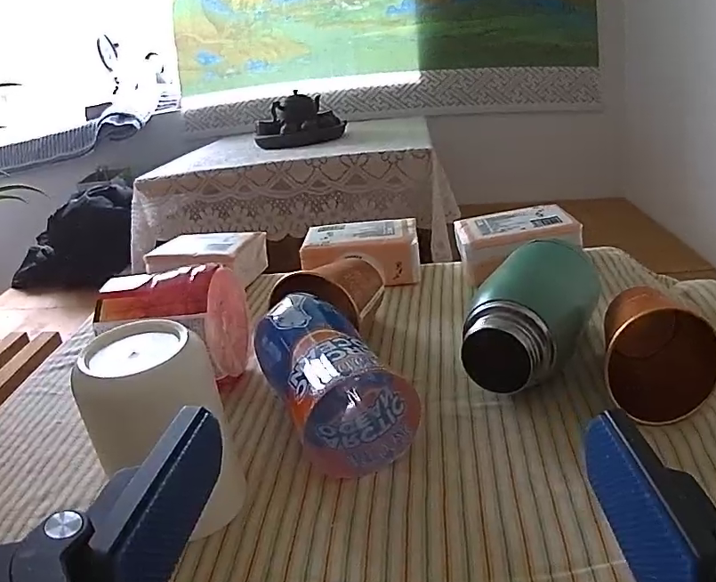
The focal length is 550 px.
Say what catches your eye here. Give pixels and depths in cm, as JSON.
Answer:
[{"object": "green flask", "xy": [534, 325], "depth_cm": 30.9}, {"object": "orange-blue plastic cup", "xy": [340, 385], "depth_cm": 26.7}]

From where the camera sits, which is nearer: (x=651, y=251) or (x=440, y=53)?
(x=651, y=251)

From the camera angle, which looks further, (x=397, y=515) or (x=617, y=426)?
(x=397, y=515)

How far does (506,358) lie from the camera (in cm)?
31.1

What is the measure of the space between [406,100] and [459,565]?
171.6 cm

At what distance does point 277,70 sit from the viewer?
5.767 ft

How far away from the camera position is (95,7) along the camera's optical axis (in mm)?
2320

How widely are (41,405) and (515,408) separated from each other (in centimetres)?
35.3

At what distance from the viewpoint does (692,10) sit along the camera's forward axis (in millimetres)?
1097

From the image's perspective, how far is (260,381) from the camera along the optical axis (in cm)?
39.5

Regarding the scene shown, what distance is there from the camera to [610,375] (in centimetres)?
28.7

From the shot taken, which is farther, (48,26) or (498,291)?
(48,26)

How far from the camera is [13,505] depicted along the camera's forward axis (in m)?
0.27

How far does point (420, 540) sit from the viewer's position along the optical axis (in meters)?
0.24

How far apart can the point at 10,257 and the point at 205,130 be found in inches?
46.08

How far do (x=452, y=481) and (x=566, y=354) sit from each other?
11.4 cm

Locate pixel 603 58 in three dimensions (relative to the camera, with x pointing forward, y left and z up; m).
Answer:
(1.627, -0.834, 0.797)

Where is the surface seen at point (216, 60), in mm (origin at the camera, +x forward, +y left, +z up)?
(1756, 506, 797)
